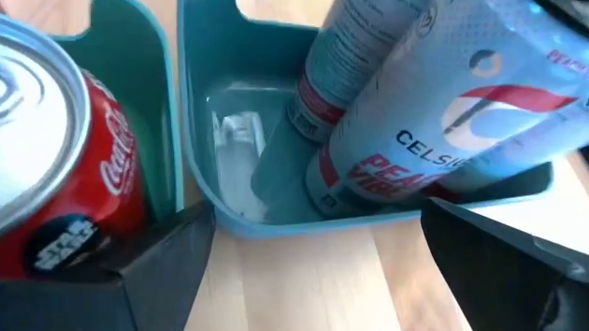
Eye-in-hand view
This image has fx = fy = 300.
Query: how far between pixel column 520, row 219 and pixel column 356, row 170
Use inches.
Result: About 7.7 inches.
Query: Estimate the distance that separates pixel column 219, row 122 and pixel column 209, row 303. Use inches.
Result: Best guess: 4.4 inches.
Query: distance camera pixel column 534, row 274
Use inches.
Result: It's 2.6 inches away.
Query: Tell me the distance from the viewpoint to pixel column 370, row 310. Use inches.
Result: It's about 7.4 inches away.
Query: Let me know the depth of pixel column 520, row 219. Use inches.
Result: The depth is 10.1 inches.
